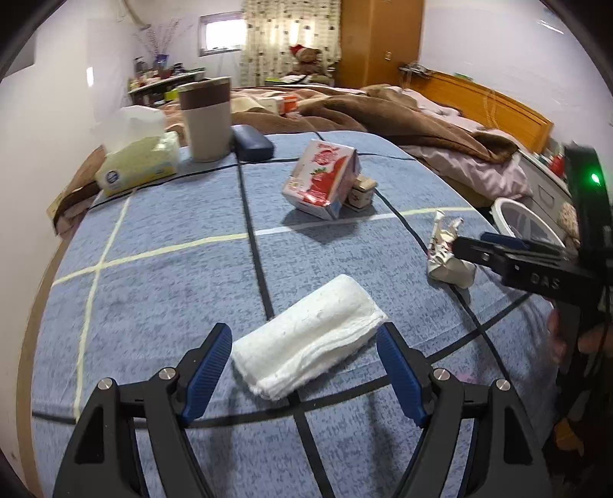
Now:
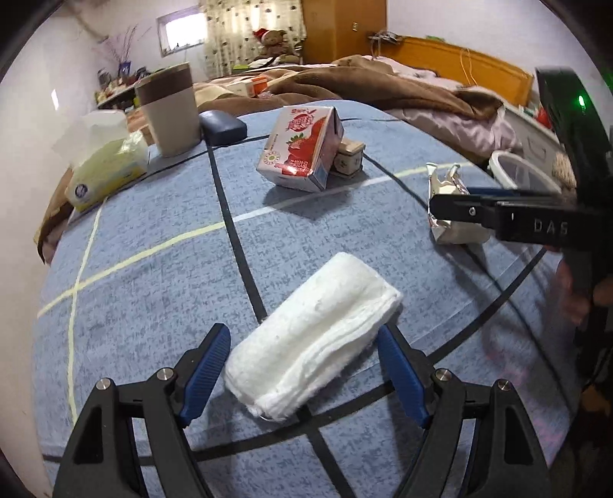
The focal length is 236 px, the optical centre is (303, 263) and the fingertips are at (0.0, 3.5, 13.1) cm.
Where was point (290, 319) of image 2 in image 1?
[295, 320]
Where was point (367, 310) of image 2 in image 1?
[357, 324]
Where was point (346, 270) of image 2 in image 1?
[345, 289]
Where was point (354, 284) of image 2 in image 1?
[351, 302]
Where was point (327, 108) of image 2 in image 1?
[350, 147]
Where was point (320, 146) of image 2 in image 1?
[338, 182]
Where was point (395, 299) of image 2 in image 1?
[381, 320]
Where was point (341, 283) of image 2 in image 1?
[340, 299]
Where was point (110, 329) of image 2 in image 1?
[131, 308]
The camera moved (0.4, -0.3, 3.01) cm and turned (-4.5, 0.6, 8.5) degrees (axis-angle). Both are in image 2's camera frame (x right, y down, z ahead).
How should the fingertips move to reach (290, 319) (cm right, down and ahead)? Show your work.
Same point in image 1: (295, 320)
Lens distortion: small
Without the rotation = (295, 320) rotated by (4.5, -0.6, -8.5) degrees = (300, 302)
Disparity in y = 302 − 319 = -17 px
Pixels from centre = 302 − 263 = 39 px
Depth = (focal length × move down − pixels from centre × move ahead) ÷ disparity = (236 × (-0.3) − 39 × 3.01) ÷ (-17) = (-70.8 − 117.39) ÷ (-17) = -188.19 ÷ (-17) = 11.1 cm
Right of the camera = (x − centre x) × depth ÷ focal length = (290 − 303) × 11.1 ÷ 236 = -0.6 cm
Down from the camera = (y − centre y) × depth ÷ focal length = (319 − 263) × 11.1 ÷ 236 = 2.6 cm
Offset = (right, down, depth) − fingertips = (-0.6, 2.6, 11.1) − (0.0, 3.5, 13.1) = (-0.6, -0.9, -2.0) cm
Would closing now pinch that exact spot? maybe
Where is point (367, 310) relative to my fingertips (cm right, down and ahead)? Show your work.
Same point in image 1: (357, 324)
Lens distortion: small
Without the rotation = (357, 324) rotated by (4.5, -0.6, -8.5) degrees = (361, 296)
Disparity in y = 296 − 310 = -14 px
Pixels from centre = 296 − 263 = 33 px
Depth = (focal length × move down − pixels from centre × move ahead) ÷ disparity = (236 × (-0.3) − 33 × 3.01) ÷ (-14) = (-70.8 − 99.33) ÷ (-14) = -170.13 ÷ (-14) = 12.2 cm
Right of the camera ≈ 3.4 cm
Down from the camera ≈ 2.5 cm
Offset = (right, down, depth) − fingertips = (3.4, 2.5, 12.2) − (0.0, 3.5, 13.1) = (3.4, -1.0, -0.9) cm
Would closing now pinch that exact spot? maybe
